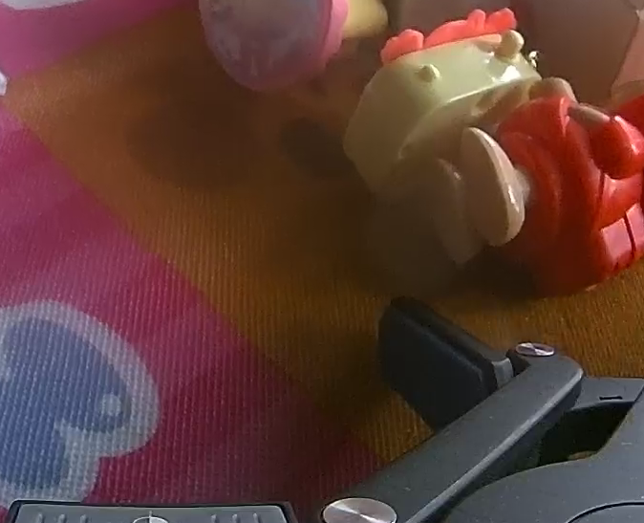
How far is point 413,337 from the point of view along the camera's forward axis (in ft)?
0.423

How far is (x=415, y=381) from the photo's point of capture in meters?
0.129

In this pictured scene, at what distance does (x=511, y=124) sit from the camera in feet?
0.532

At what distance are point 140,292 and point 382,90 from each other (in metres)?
0.074

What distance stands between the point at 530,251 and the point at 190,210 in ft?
0.278

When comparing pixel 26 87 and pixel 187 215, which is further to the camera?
pixel 26 87

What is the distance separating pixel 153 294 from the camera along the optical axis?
16.1 centimetres

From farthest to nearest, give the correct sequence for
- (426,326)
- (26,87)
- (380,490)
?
(26,87)
(426,326)
(380,490)

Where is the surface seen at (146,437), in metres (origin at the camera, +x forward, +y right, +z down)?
(0.139, -0.034, 0.036)

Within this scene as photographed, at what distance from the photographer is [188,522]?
0.066 m

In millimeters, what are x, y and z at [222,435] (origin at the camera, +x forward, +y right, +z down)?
(142, -19, 36)

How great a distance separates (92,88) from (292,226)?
78mm

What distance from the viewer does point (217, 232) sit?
0.176 m

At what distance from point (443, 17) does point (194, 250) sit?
11.5cm

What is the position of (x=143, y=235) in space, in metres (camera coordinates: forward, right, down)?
(0.171, -0.043, -0.006)

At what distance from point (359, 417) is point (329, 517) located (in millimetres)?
82

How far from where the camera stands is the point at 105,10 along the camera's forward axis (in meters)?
0.230

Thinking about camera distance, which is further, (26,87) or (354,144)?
(26,87)

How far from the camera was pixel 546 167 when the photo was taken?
0.156 meters

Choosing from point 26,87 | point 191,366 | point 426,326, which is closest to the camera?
point 426,326

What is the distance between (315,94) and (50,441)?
13.3cm

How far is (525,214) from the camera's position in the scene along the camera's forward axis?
0.158 meters

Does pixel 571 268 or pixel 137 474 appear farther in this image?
pixel 571 268
